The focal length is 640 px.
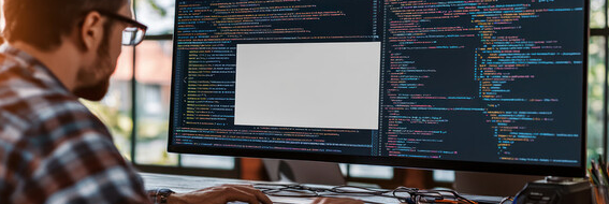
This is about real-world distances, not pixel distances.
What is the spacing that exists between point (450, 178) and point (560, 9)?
2342 mm

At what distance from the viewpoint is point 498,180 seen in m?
2.23

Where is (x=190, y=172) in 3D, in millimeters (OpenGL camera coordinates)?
(-692, -428, -3855)

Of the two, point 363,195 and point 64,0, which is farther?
point 363,195

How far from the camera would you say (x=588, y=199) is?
3.74 feet

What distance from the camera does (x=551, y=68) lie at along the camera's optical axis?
115 centimetres

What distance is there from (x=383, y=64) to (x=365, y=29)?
3.3 inches

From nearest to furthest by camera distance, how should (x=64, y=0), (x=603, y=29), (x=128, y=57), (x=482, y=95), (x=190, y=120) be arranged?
1. (x=64, y=0)
2. (x=482, y=95)
3. (x=190, y=120)
4. (x=603, y=29)
5. (x=128, y=57)

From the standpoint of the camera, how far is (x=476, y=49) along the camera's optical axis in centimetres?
120

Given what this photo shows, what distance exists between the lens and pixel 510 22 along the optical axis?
1179 millimetres

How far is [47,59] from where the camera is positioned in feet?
2.99

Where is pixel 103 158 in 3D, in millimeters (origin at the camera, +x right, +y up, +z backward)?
(-235, -66, -737)

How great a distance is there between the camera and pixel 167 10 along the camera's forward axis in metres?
3.93

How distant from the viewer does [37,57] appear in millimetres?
911

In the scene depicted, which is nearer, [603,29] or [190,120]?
[190,120]

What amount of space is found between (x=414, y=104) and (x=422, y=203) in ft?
0.69

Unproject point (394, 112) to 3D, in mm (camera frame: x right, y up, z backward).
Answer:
(176, -20, -1255)

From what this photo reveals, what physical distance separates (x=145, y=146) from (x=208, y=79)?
2.72 meters

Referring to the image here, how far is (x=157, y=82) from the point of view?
3899mm

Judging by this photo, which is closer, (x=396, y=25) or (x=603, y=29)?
(x=396, y=25)

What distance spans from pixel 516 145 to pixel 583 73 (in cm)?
17

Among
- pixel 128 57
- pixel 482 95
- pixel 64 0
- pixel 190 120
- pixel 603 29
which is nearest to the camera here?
pixel 64 0

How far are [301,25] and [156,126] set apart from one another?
2.77m
